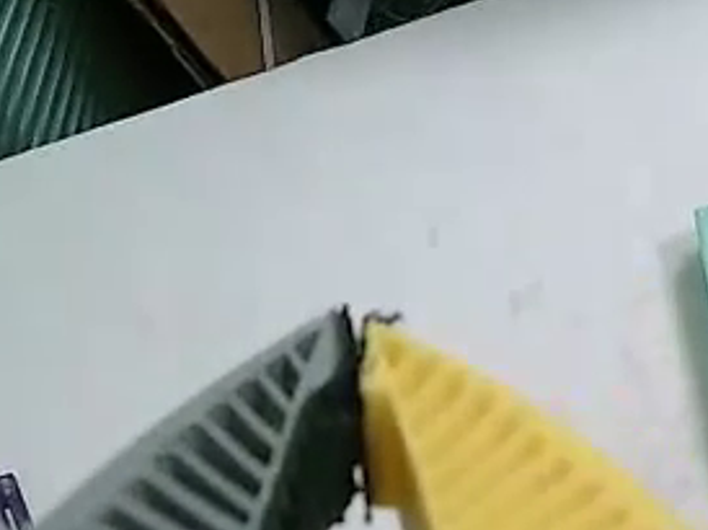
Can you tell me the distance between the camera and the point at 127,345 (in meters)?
0.55

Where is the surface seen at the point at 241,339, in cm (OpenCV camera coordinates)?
(-4.9, 3.2, 52.4)

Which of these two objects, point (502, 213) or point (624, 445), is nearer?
point (624, 445)

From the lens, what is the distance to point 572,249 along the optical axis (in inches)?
18.99

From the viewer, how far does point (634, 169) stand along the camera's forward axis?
1.634ft

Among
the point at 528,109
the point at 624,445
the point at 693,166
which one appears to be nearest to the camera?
the point at 624,445

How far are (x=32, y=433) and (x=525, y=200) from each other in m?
0.24

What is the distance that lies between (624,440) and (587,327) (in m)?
0.05

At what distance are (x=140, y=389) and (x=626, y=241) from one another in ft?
0.72

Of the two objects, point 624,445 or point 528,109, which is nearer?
point 624,445

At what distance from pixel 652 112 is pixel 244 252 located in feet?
0.66

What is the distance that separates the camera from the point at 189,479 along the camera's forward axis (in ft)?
0.36

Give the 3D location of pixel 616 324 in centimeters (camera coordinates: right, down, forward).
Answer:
(10.1, 2.3, 45.1)

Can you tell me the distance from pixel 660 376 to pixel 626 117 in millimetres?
140

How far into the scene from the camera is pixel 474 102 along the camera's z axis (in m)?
0.57

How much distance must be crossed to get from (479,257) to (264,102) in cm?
18.6

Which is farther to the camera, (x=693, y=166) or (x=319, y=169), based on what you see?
(x=319, y=169)

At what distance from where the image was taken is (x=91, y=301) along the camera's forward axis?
1.897ft

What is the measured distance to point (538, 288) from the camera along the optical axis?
47.7cm

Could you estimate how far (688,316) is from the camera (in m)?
0.44

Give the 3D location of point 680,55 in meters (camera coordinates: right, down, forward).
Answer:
(0.153, -0.097, 0.532)

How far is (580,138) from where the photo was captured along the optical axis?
1.714ft

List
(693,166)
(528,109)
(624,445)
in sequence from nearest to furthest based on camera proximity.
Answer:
(624,445)
(693,166)
(528,109)
